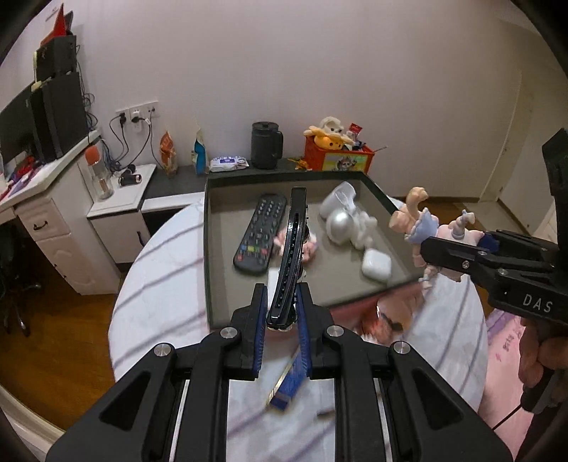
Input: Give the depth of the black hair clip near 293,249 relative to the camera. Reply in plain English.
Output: The black hair clip near 293,249 lies at roughly 13.2 centimetres from the camera.
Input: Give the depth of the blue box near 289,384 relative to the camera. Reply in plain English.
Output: The blue box near 289,384 lies at roughly 16.8 centimetres from the camera.
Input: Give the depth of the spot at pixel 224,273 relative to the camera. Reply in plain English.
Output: The spot at pixel 224,273 lies at roughly 26.5 centimetres from the camera.
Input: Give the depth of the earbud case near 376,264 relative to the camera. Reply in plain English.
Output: The earbud case near 376,264 lies at roughly 26.6 centimetres from the camera.
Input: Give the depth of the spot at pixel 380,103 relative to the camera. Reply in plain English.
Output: The spot at pixel 380,103 lies at roughly 105.3 centimetres from the camera.
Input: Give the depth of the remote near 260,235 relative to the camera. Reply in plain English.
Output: The remote near 260,235 lies at roughly 29.5 centimetres from the camera.
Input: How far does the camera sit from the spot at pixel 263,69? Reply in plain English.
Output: The depth of the spot at pixel 263,69 is 83.4 centimetres.
